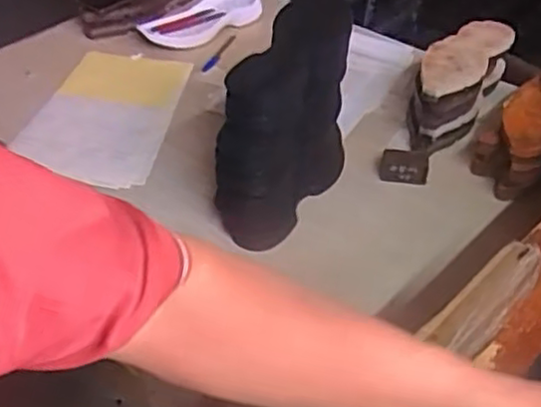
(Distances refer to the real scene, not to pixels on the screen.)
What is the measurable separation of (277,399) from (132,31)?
1.075 m

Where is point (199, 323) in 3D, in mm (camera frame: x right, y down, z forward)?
(-40, 68, 381)

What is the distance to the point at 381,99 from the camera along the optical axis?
1.168m

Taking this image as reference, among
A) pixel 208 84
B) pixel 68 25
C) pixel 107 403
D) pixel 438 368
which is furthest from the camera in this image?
pixel 107 403

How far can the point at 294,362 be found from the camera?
14.81 inches

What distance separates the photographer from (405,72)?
4.000ft

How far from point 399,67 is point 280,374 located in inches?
38.04

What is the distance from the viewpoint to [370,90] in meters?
1.186

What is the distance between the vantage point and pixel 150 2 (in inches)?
54.04

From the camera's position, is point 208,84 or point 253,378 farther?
point 208,84

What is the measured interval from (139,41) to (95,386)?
2.559 ft

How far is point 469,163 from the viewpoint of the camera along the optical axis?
101.6cm

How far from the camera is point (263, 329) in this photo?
1.243ft

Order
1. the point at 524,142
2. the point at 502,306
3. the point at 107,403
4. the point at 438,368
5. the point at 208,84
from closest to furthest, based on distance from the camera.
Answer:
the point at 438,368 < the point at 502,306 < the point at 524,142 < the point at 208,84 < the point at 107,403

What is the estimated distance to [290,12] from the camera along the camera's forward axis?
92.4cm

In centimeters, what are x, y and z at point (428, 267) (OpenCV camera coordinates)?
(20.7, 8.4, 86.9)

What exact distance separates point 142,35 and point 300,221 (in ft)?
1.937

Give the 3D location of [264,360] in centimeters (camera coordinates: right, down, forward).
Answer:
(-0.3, 8.9, 37.9)

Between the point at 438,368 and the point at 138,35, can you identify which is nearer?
the point at 438,368

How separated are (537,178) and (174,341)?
2.418 feet

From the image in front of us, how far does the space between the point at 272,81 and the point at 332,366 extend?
0.481 meters

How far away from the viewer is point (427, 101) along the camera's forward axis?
99.7 cm

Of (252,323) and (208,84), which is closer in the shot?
(252,323)
